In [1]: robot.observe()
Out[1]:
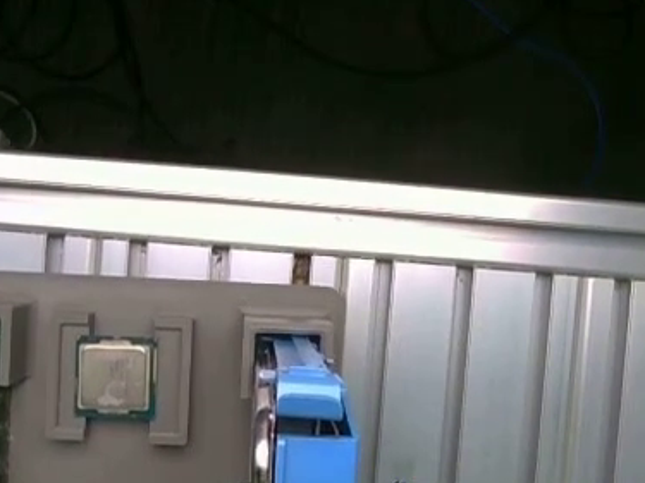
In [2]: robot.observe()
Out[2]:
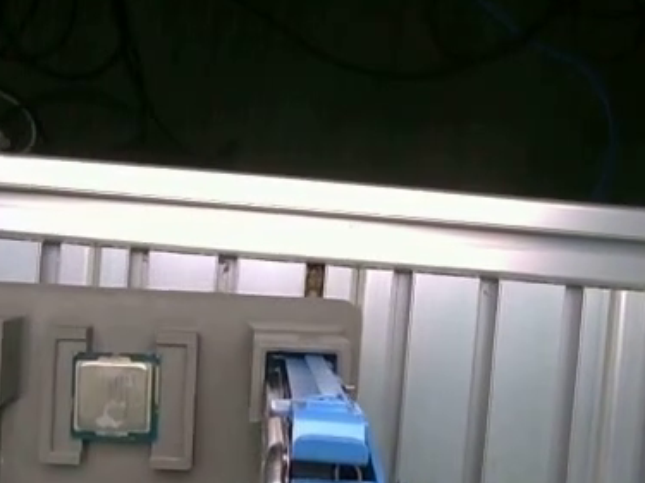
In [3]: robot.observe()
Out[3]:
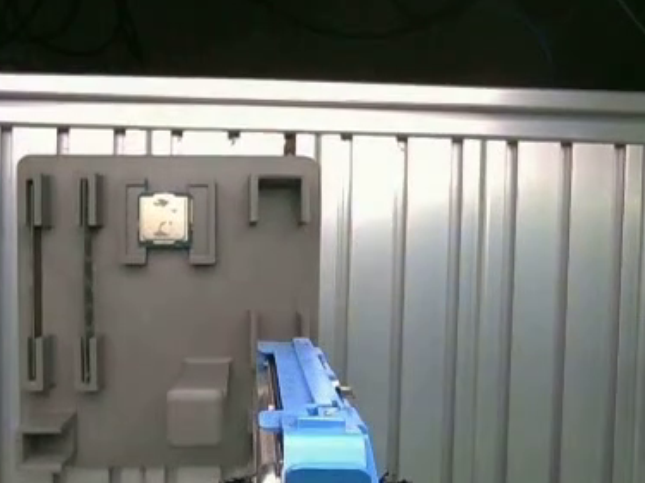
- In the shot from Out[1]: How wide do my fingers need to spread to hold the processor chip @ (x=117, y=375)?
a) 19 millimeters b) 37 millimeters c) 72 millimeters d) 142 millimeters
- b) 37 millimeters
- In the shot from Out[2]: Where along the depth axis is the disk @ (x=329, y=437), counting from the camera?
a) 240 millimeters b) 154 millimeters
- b) 154 millimeters
